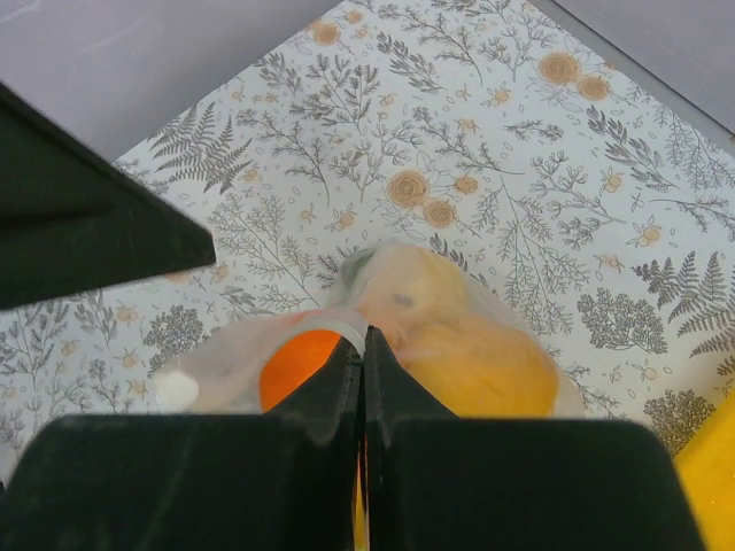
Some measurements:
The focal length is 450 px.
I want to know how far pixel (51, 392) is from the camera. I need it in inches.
16.7 inches
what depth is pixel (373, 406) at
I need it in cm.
8.3 centimeters
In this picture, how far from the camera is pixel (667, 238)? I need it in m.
0.387 meters
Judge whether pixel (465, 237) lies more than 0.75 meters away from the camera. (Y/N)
N
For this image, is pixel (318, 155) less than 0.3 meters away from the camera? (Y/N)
N
